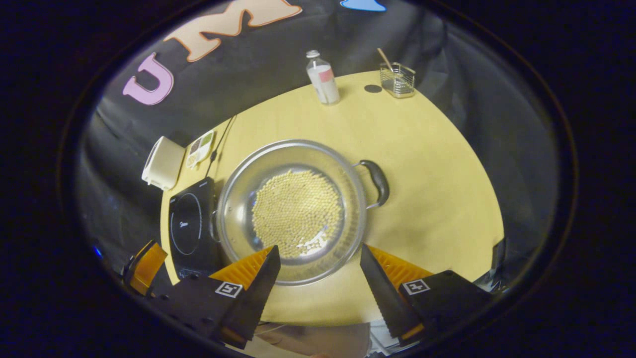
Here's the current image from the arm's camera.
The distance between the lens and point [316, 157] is 27.3 centimeters.
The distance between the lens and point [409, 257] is 21.7 centimeters.
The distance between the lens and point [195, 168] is 47.2 centimeters.
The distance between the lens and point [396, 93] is 32.6 centimeters.
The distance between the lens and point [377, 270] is 9.5 centimeters.
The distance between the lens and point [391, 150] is 30.3 centimeters.
